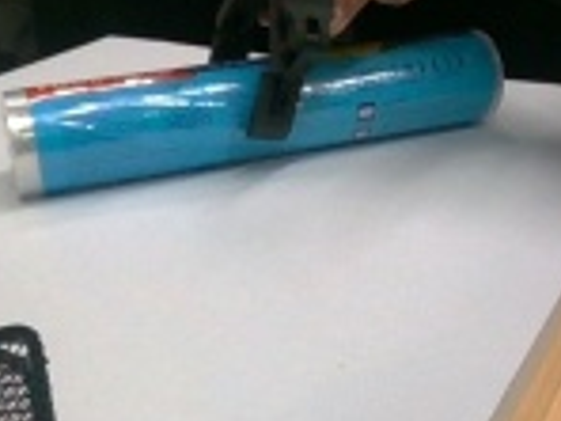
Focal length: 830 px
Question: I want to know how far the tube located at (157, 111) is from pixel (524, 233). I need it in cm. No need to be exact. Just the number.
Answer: 20

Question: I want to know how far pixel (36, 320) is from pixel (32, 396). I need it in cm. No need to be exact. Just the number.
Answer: 13

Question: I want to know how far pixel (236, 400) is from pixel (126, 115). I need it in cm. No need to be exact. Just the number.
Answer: 21

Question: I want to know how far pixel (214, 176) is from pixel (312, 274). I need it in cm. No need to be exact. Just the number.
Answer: 13

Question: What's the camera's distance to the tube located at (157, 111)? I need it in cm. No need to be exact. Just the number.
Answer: 45

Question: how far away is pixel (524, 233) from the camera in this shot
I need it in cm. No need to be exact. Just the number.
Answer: 41

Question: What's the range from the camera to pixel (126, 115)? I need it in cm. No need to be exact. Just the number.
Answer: 45

